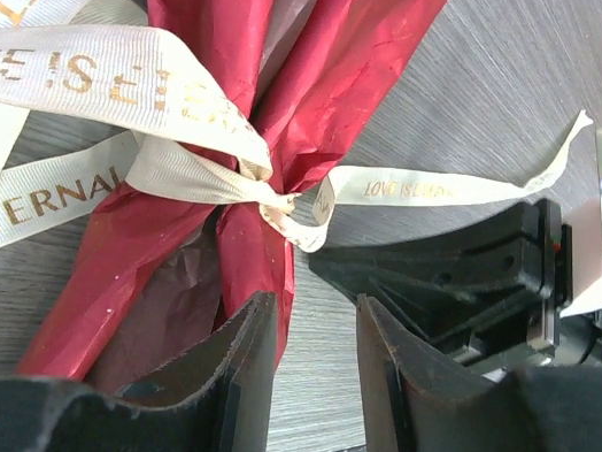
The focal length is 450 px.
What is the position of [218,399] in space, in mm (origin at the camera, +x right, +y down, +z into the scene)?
(-12, 25, 63)

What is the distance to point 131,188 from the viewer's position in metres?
0.165

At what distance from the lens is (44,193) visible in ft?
0.549

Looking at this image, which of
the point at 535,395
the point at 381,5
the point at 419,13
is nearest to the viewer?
the point at 535,395

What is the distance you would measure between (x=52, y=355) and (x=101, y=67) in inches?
3.65

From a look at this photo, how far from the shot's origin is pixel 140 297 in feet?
0.545

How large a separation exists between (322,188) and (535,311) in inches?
4.78

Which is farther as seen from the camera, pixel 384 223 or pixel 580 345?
pixel 384 223

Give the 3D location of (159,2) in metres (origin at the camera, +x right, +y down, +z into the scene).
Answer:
(-0.044, -0.069, 0.143)

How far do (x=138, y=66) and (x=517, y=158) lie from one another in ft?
1.264

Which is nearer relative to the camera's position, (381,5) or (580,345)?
(381,5)

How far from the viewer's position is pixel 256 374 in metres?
0.092

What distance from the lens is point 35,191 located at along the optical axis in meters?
0.165

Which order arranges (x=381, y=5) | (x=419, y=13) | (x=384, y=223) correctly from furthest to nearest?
(x=384, y=223) → (x=419, y=13) → (x=381, y=5)

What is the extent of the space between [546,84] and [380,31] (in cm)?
28.4

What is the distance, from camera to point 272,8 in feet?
0.456

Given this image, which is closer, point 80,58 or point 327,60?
point 80,58

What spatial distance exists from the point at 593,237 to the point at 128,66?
0.183m

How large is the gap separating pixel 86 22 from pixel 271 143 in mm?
71

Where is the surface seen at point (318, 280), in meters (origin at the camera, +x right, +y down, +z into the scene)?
(0.011, 0.034, 0.281)

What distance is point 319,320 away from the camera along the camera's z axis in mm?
295

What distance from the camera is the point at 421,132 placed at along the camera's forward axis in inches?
11.88

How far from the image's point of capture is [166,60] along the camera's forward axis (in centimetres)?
11.0
